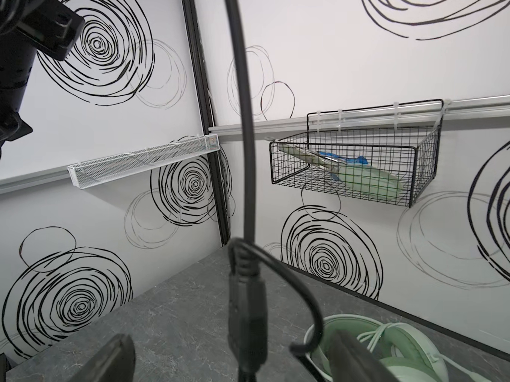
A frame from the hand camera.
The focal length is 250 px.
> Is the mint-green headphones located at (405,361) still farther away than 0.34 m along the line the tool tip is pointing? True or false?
False.
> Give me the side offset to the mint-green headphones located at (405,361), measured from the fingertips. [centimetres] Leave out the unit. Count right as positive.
26.0
